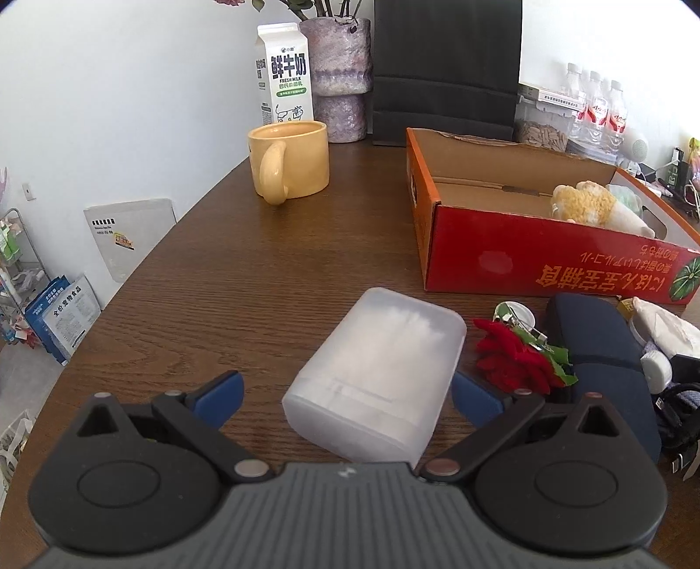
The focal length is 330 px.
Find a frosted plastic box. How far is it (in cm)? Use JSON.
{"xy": [368, 398], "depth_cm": 12.7}
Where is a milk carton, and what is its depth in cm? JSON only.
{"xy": [280, 46], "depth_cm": 39.5}
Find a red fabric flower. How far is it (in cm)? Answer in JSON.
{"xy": [511, 364], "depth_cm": 14.6}
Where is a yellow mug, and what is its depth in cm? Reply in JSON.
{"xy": [288, 152], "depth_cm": 32.6}
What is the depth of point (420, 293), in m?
0.237
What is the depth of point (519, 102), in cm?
45.2
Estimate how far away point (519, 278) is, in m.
0.216
